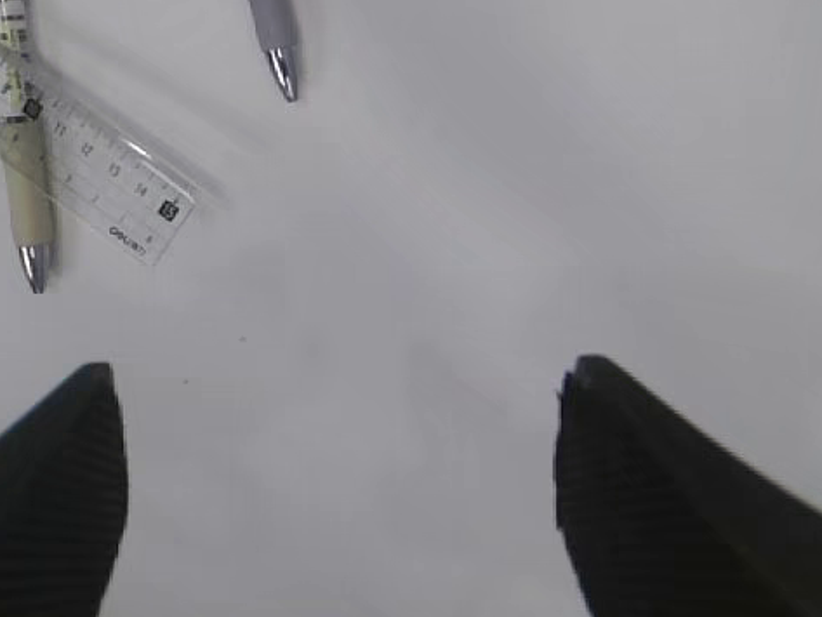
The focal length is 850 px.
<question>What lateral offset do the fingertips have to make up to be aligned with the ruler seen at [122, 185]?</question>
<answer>Left: 2.4 in.</answer>
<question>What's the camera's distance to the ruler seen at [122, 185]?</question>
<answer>9.8 in.</answer>
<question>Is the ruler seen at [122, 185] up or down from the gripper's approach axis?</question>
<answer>Down.</answer>
